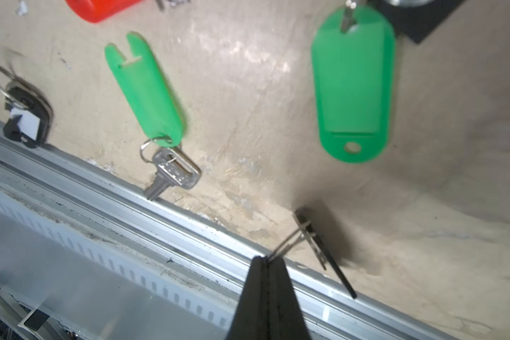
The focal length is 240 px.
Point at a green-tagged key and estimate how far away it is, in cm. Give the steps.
Location: (353, 46)
Endpoints: (312, 55), (394, 55)
Size in the image = 394 - 312 = 82 px
Actual size: about 2.2 cm
Depth = focal length * actual size / size in the image = 240 * 2.2 / 82 = 6.4 cm
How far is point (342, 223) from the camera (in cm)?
10.9
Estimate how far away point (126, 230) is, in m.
0.181
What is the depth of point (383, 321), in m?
0.139
